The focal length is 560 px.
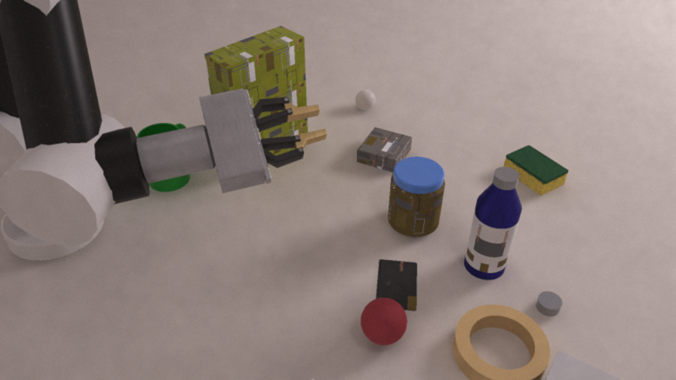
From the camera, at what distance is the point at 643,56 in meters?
1.295

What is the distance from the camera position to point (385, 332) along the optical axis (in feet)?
2.154

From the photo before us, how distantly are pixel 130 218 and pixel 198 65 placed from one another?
505mm

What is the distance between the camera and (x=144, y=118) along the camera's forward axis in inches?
42.72

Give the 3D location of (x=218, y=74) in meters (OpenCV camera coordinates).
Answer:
(-0.179, -0.173, 0.840)

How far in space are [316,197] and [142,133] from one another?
29.5 cm

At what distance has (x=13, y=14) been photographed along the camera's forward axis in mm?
553

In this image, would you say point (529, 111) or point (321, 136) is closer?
point (321, 136)

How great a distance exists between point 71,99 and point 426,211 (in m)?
0.474

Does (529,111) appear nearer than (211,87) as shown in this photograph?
No

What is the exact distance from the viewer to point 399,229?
0.830 metres

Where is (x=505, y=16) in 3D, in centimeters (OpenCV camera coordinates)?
(43.8, -45.6, 147.0)

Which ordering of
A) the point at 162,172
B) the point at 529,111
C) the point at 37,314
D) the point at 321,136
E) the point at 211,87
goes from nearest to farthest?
1. the point at 162,172
2. the point at 321,136
3. the point at 37,314
4. the point at 211,87
5. the point at 529,111

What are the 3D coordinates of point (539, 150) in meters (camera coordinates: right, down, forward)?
(0.362, -0.071, 1.008)

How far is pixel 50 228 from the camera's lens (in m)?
0.581

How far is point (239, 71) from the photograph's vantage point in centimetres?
83.2

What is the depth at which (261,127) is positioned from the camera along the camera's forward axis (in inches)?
25.57

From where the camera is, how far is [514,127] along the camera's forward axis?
1066 millimetres

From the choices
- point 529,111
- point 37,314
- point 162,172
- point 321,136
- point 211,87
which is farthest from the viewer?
point 529,111

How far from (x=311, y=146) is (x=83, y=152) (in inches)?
19.48

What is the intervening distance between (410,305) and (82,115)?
45.4 centimetres

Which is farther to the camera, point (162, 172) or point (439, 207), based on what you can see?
point (439, 207)

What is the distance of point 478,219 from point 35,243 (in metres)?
0.603
